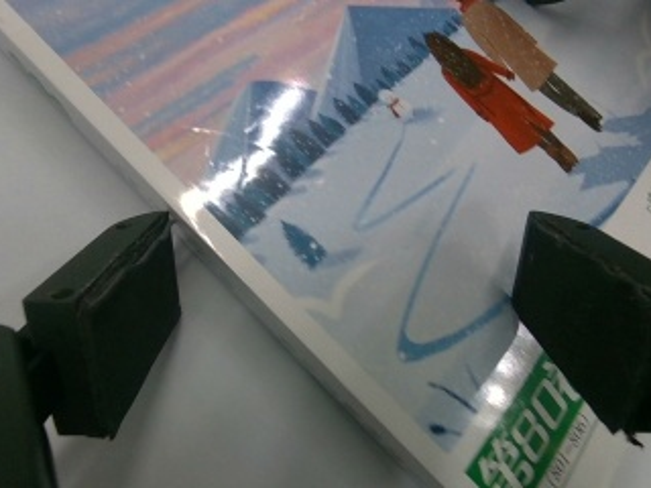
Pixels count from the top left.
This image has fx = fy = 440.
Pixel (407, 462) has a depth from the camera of 3.6 inches.
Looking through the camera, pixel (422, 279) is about 3.9 inches away.
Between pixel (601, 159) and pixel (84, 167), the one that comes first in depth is pixel (84, 167).
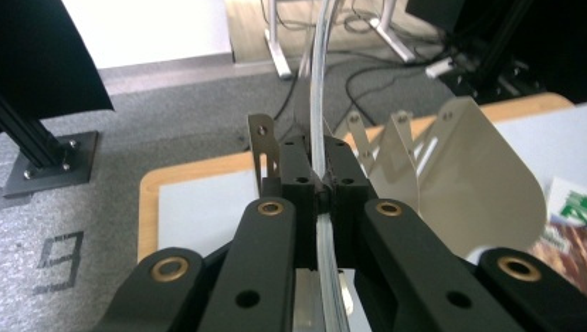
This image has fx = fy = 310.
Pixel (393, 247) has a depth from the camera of 2.5 inches.
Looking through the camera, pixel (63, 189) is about 47.3 inches away.
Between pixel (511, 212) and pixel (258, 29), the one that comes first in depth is pixel (511, 212).
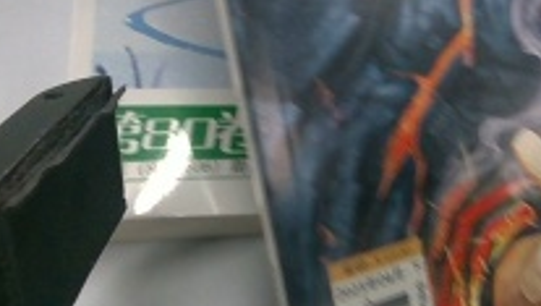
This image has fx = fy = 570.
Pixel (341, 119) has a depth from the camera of 4.1 inches.
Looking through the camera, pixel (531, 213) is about 4.6 inches away.
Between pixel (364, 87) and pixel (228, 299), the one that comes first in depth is pixel (364, 87).
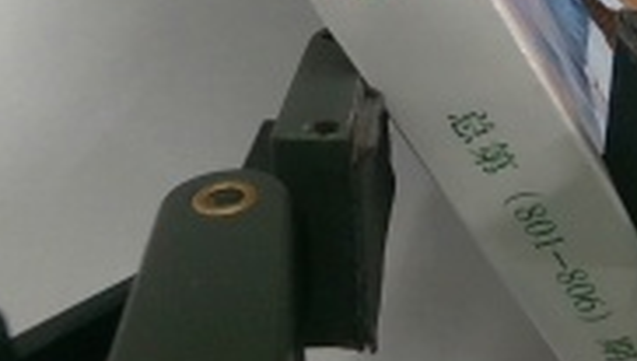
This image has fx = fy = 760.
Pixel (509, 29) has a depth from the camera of 3.3 inches.
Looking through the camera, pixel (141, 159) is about 6.5 inches away.
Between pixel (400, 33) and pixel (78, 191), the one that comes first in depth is pixel (400, 33).
